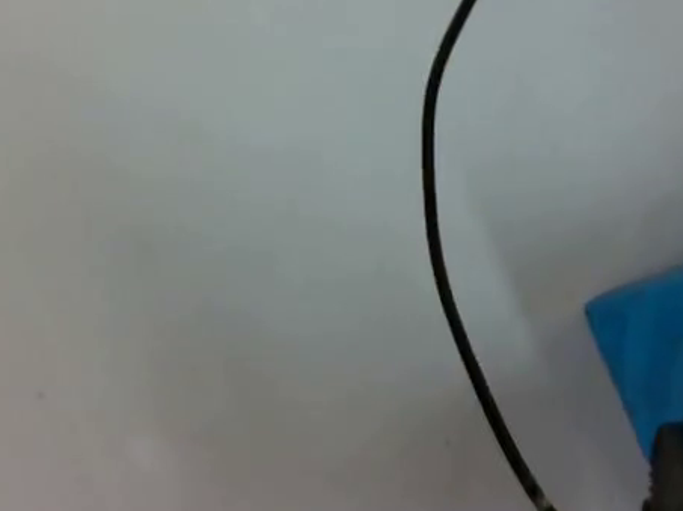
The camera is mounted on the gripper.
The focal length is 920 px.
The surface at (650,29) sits 18 cm from the camera.
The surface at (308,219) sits 16 cm from the camera.
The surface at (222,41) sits 16 cm from the camera.
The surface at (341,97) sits 16 cm from the camera.
